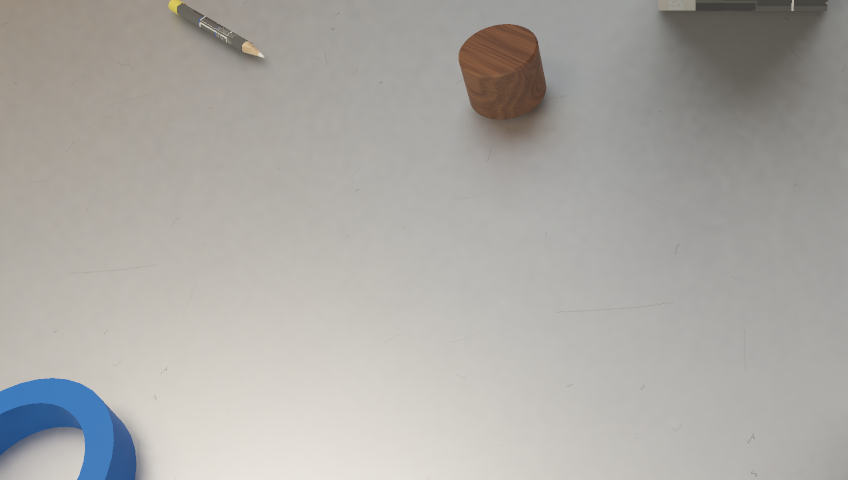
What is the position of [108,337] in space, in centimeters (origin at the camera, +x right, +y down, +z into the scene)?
(-17.5, 5.4, 54.9)

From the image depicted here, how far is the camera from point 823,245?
0.475 m

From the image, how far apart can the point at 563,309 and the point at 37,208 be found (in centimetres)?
35.5

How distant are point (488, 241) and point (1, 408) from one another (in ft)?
0.866

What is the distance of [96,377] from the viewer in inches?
20.95

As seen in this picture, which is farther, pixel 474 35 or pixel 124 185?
pixel 124 185

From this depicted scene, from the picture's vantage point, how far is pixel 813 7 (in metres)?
0.579

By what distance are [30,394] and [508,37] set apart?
0.326 metres

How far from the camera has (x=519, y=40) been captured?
1.883ft

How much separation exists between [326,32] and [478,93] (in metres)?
0.159

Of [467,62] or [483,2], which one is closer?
[467,62]

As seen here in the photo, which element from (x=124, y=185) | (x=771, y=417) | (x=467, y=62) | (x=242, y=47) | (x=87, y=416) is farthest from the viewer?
(x=242, y=47)

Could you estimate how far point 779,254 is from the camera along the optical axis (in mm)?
478

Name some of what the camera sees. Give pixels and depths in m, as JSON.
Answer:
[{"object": "cylinder", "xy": [503, 71], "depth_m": 0.560}]

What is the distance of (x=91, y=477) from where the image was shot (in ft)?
1.512

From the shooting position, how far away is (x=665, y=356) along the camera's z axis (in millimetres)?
457

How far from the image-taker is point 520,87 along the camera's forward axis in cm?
56.8

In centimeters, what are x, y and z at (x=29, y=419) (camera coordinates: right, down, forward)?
(-20.3, 9.2, 50.9)
